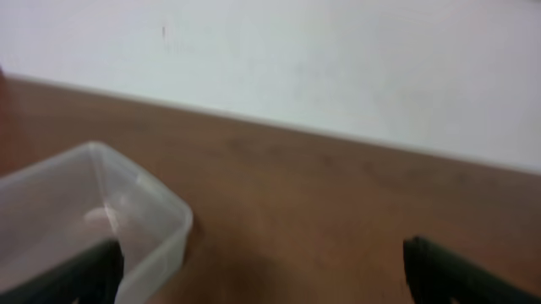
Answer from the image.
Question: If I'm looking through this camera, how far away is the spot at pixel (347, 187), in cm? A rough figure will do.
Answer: 53 cm.

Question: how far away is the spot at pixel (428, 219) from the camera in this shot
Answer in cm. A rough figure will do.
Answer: 51 cm.

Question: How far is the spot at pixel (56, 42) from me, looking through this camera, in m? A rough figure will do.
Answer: 0.55 m.

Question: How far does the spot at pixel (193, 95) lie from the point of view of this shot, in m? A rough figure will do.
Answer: 0.62 m.

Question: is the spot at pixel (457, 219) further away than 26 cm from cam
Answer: Yes.

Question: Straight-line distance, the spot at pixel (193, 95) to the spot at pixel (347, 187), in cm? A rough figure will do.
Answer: 39 cm.

